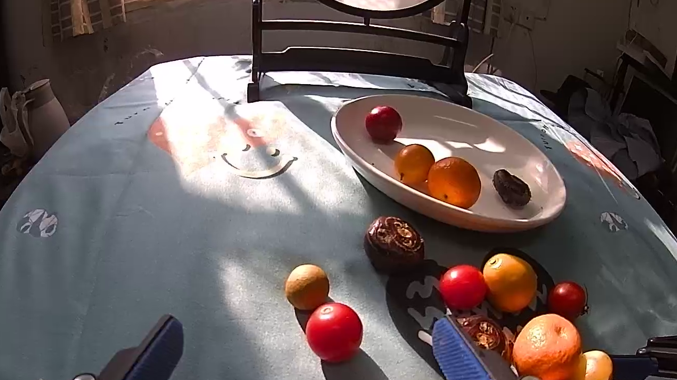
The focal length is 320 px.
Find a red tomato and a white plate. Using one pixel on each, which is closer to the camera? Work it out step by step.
Red tomato: at (333, 327), depth ≈ 15.0 cm
White plate: at (449, 129), depth ≈ 36.7 cm
Comparison: 15.0 < 36.7
Answer: red tomato
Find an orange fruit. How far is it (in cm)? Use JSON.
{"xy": [454, 183], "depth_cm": 22.1}
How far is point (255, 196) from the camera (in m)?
0.256
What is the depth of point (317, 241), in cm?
22.6
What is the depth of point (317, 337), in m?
0.149
